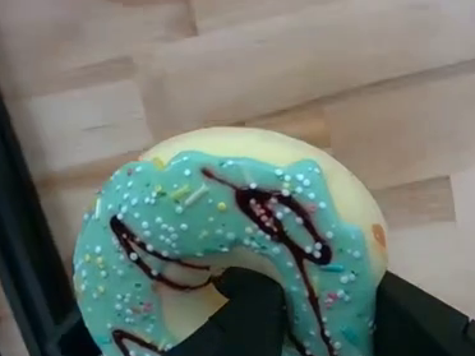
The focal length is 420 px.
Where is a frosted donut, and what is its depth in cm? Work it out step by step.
Pixel: (233, 198)
Edge pixels: (87, 212), (373, 314)
Apparent span = sqrt((373 - 87)^2 + (314 - 212)^2) = 304 px
Real span: about 6.7 cm
Distance = focal length * real span / apparent span = 420 * 6.7 / 304 = 9.3 cm
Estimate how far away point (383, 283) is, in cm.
9.3
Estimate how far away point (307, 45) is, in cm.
17.9
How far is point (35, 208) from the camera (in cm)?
20.0
